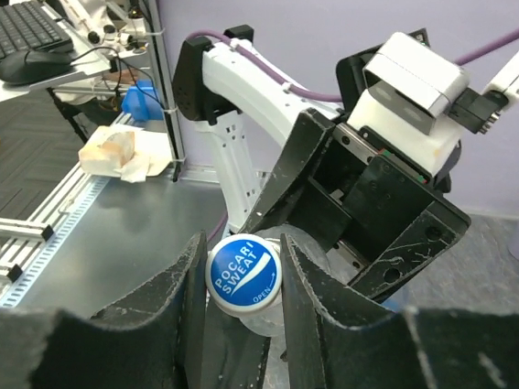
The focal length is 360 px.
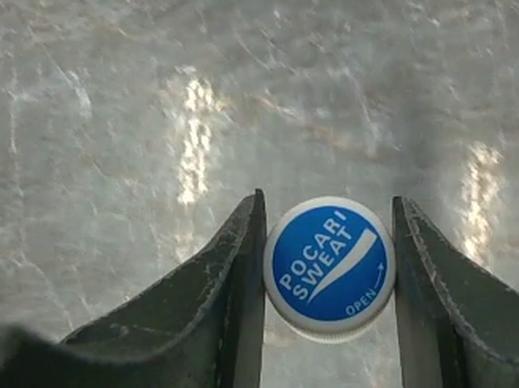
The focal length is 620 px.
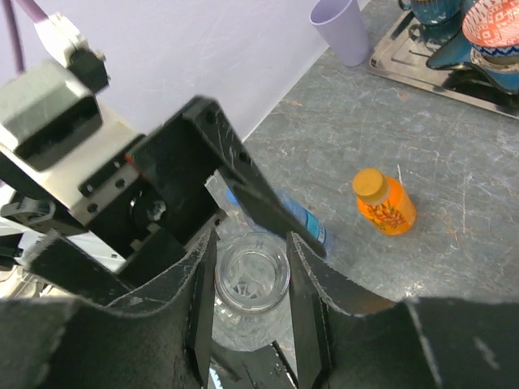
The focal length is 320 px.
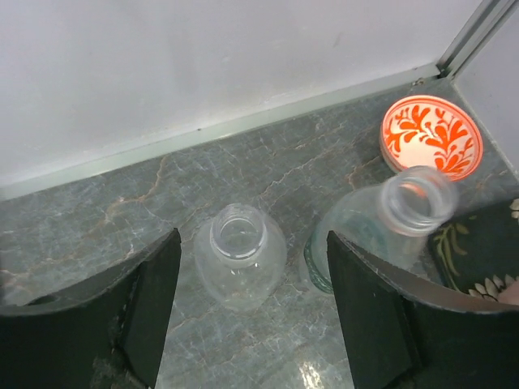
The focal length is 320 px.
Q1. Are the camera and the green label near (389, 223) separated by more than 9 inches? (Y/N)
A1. N

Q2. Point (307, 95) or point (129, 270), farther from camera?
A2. Point (307, 95)

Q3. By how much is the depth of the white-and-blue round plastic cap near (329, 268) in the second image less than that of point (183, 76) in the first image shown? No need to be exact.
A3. 14 inches

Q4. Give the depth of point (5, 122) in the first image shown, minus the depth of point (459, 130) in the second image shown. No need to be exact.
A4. 94 inches

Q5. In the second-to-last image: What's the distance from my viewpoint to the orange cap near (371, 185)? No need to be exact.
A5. 15 inches

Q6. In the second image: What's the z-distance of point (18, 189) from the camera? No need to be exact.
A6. 10 inches

